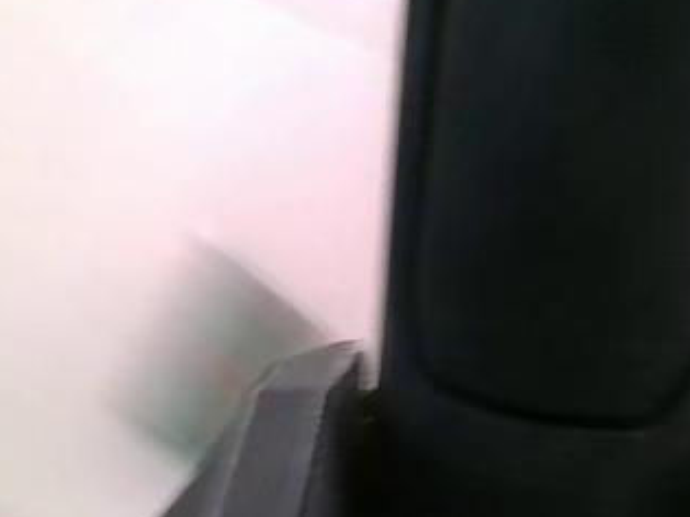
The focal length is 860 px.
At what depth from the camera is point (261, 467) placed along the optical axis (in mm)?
69

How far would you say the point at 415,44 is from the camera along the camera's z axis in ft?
0.241

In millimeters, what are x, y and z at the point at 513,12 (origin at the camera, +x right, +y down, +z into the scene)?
(12, -18, 63)

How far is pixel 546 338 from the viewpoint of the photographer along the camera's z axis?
0.217 feet

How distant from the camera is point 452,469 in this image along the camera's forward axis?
0.074m

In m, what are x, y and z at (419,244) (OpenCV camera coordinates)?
(0.006, -0.001, 0.074)

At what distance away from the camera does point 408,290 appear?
0.249 feet

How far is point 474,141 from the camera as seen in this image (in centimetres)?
6.7

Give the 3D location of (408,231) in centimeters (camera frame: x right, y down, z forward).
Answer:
(0.6, -0.2, 7.5)

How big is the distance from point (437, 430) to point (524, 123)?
0.028m

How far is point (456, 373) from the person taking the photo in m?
0.072

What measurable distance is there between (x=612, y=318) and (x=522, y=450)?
0.045 ft

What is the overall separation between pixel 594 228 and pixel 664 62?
0.043ft

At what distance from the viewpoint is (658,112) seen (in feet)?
0.201

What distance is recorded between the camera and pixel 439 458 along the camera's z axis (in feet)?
0.245
